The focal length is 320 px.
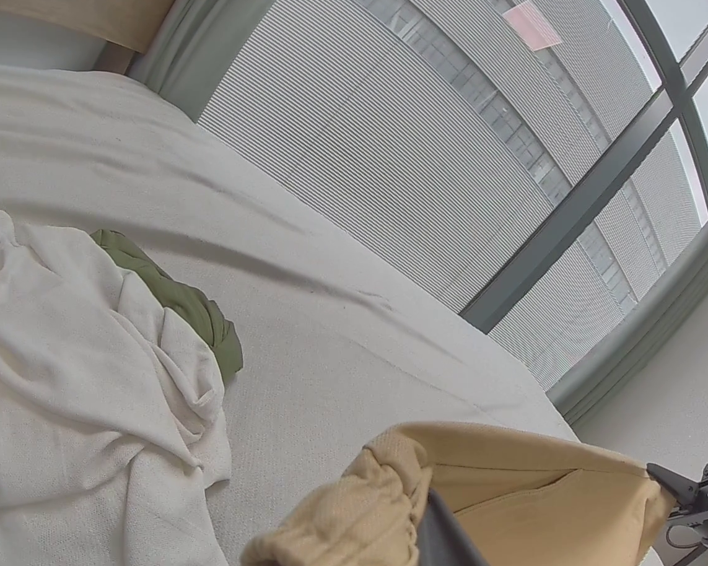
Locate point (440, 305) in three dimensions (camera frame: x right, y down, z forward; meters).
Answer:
(0.305, 0.077, 1.098)

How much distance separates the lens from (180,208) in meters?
0.400

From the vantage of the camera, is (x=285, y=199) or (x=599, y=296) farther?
(x=599, y=296)

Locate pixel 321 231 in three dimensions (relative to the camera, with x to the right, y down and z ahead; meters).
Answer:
(-0.079, -0.125, 0.785)

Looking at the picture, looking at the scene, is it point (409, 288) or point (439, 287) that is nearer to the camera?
point (409, 288)

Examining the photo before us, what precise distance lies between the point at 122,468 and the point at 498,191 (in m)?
1.358

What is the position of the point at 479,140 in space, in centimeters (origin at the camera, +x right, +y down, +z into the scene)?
(45.9, -55.0, 111.3)

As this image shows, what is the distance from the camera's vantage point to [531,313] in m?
1.326

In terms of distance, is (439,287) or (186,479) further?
(439,287)

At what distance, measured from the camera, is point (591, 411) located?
1517 millimetres

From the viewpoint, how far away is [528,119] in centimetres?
111.8

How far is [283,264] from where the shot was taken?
0.462 metres

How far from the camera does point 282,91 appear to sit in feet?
3.235

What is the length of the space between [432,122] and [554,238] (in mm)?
695

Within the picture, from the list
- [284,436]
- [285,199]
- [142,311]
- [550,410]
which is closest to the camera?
[142,311]

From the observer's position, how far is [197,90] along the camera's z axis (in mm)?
854

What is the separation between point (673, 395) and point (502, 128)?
1685 millimetres

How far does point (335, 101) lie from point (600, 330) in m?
1.693

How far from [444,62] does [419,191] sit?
48.7 centimetres

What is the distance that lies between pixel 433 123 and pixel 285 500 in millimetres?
1194

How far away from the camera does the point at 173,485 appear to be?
12.2 cm

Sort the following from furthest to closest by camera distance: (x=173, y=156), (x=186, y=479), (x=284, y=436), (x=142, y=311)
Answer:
(x=173, y=156) > (x=284, y=436) > (x=142, y=311) > (x=186, y=479)

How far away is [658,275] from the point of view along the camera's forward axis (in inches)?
51.27
